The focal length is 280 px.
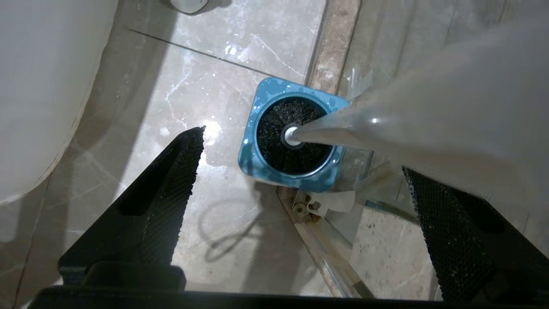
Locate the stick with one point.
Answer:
(386, 128)

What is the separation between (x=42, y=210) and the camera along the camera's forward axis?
1.366 ft

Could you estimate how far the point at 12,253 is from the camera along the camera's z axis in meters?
0.415

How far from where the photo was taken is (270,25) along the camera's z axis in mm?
442

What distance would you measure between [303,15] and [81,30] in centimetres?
32.3

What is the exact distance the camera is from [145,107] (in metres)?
0.428

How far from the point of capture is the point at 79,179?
421 mm

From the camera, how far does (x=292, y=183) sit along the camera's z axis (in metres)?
0.289

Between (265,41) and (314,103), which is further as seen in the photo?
(265,41)

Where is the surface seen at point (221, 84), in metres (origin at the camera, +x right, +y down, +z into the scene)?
(-0.087, -0.112, 0.440)

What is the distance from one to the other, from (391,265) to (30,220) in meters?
0.510

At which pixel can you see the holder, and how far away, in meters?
(253, 154), 0.283 meters

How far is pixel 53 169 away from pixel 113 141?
98mm

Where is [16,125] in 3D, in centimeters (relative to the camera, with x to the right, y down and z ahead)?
(-30.6, -3.5, 32.1)

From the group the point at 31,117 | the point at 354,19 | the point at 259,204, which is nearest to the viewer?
the point at 31,117

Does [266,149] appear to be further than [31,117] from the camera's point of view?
No

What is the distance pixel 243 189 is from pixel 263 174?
17.9 centimetres

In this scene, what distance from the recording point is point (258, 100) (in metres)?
0.276

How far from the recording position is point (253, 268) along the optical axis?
47.0cm
